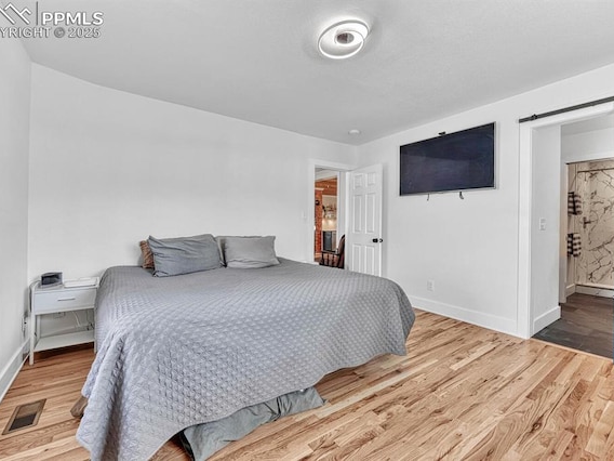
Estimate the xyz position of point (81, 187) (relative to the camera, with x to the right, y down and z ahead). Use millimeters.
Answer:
(-2065, -391, 2770)

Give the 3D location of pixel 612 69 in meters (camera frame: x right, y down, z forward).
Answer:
(2.43, -1.28, 2.31)

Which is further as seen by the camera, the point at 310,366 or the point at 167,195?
the point at 167,195

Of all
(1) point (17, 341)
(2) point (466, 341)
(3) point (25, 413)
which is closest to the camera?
(3) point (25, 413)

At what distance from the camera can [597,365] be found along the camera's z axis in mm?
2291

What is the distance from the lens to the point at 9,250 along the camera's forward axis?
206cm

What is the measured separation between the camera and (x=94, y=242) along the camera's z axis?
2.81 metres

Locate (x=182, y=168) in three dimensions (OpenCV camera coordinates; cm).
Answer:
(-137, -68, 328)

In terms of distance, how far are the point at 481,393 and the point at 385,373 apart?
629 mm

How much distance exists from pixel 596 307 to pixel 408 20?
4455 mm

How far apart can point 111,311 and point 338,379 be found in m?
1.52

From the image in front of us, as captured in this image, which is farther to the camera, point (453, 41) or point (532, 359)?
point (532, 359)

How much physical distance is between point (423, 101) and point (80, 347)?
4.02 meters

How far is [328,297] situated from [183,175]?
2.27m

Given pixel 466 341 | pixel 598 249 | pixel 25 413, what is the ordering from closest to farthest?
pixel 25 413 < pixel 466 341 < pixel 598 249

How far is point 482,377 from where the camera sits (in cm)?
214

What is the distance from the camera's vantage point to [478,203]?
3.23 meters

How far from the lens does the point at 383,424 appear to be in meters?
1.65

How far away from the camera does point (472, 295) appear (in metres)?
3.28

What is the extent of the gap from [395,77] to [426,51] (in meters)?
0.41

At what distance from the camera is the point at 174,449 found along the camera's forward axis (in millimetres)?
1495

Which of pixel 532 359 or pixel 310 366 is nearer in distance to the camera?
pixel 310 366

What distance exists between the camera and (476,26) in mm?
1871
